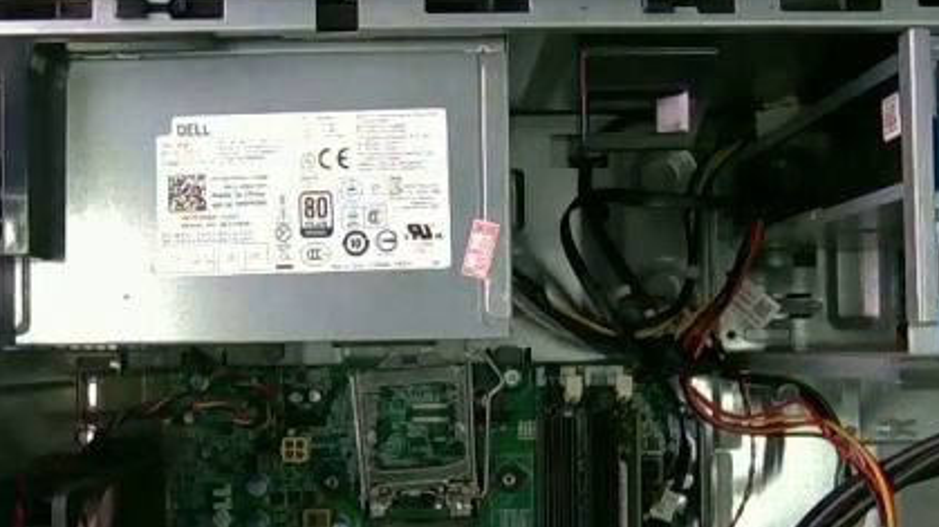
Query: From this vantage point, how far off is the power supply located at (274, 196), in centimetres? Roughly is fine. Number only.
Result: 23
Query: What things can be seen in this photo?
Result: There is a Dell power supply, a green motherboard with a processor socket and memory slots, bundles of coloured cables, and parts of a metal computer case.
Query: Actual length of the power supply located at (274, 196), please. Measure in centimetres. Roughly is fine. Number only.
Result: 12
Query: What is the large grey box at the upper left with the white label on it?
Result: A computer power supply
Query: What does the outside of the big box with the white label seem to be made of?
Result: It seems to be made of grey metal.
Query: Edge to edge, how wide is the power supply located at (274, 196), in centimetres? Roughly is fine. Number only.
Result: 8
